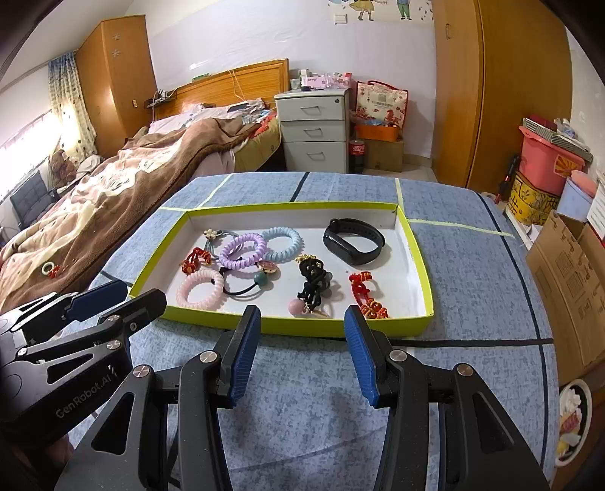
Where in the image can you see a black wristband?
(354, 241)

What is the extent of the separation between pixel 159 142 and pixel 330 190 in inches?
56.25

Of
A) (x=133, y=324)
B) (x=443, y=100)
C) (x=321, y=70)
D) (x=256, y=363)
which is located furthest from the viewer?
(x=321, y=70)

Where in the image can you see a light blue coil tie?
[284, 242]

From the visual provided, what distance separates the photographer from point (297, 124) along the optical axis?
120.1 centimetres

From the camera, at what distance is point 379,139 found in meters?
1.345

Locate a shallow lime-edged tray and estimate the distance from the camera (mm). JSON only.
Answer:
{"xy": [295, 326], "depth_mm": 167}

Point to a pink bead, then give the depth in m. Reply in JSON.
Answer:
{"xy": [297, 307], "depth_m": 0.189}

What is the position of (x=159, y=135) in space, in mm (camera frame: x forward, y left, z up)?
(1388, 1101, 919)

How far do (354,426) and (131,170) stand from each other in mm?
1293

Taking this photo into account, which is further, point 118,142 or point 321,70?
point 118,142

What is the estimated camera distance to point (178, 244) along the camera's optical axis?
0.898 feet

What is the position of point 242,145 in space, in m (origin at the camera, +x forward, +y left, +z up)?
(1.006, 0.282, 0.517)

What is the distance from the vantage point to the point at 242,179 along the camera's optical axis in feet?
1.350

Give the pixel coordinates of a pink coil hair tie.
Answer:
(199, 289)

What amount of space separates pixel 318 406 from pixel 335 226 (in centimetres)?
18.5

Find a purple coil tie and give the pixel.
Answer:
[243, 251]

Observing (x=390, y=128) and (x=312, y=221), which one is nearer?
(x=312, y=221)

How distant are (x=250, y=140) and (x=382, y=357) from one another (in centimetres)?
120.0

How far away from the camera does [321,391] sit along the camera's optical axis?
0.148m

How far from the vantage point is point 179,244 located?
0.276m

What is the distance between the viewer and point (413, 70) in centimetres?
108.4

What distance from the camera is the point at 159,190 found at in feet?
2.046
